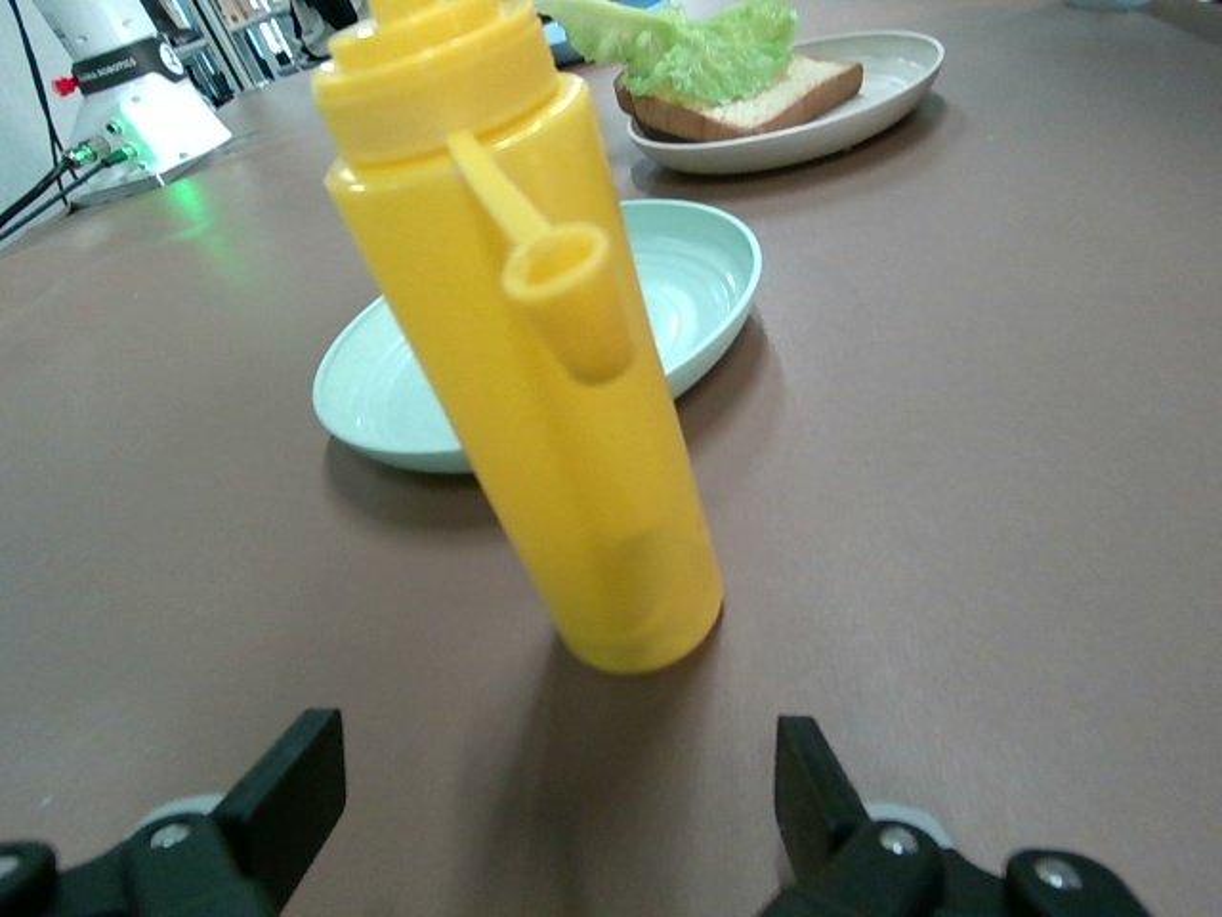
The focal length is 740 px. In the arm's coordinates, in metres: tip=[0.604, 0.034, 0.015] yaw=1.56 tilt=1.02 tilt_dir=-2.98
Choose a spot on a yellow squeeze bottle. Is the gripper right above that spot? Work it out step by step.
Yellow squeeze bottle: pixel (468, 182)
Spot straight below the gripper: (592, 771)
Error right in the picture ≈ 0.022 m, ignoring height (the point only appears left of the landing spot because of the viewpoint)
Error up in the picture ≈ 0.017 m
Picture right, in the arm's axes = (cos(yaw), sin(yaw)) = (cos(1.56), sin(1.56)) = (0.011, 1.000)
Picture up, in the arm's axes = (-sin(yaw), cos(yaw)) = (-1.000, 0.011)
Move = error right · picture right + error up · picture up = 0.022 · (0.011, 1.000) + 0.017 · (-1.000, 0.011) = (-0.017, 0.022) m
Goal = tip + move = (0.604, 0.034) + (-0.017, 0.022) = (0.587, 0.056) m
Length of the move = √((-0.017)² + 0.022²) = 0.028 m
Lined up (within 0.02 m)? 0.028 ≥ 0.02, so no
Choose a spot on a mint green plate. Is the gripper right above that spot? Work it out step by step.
Mint green plate: pixel (697, 258)
Spot straight below the gripper: (592, 771)
Error right in the picture ≈ 0.051 m
Error up in the picture ≈ 0.235 m
Picture right, in the arm's axes = (cos(yaw), sin(yaw)) = (cos(1.56), sin(1.56)) = (0.011, 1.000)
Picture up, in the arm's axes = (-sin(yaw), cos(yaw)) = (-1.000, 0.011)
Move = error right · picture right + error up · picture up = 0.051 · (0.011, 1.000) + 0.235 · (-1.000, 0.011) = (-0.234, 0.054) m
Goal = tip + move = (0.604, 0.034) + (-0.234, 0.054) = (0.370, 0.088) m
Length of the move = √((-0.234)² + 0.054²) = 0.240 m
Lined up (within 0.02 m)? 0.240 ≥ 0.02, so no
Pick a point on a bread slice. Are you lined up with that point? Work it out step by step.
Bread slice: pixel (812, 85)
Spot straight below the gripper: (592, 771)
Error right in the picture ≈ 0.145 m
Error up in the picture ≈ 0.408 m
Picture right, in the arm's axes = (cos(yaw), sin(yaw)) = (cos(1.56), sin(1.56)) = (0.011, 1.000)
Picture up, in the arm's axes = (-sin(yaw), cos(yaw)) = (-1.000, 0.011)
Move = error right · picture right + error up · picture up = 0.145 · (0.011, 1.000) + 0.408 · (-1.000, 0.011) = (-0.406, 0.149) m
Goal = tip + move = (0.604, 0.034) + (-0.406, 0.149) = (0.198, 0.183) m
Length of the move = √((-0.406)² + 0.149²) = 0.432 m
Lined up (within 0.02 m)? 0.432 ≥ 0.02, so no
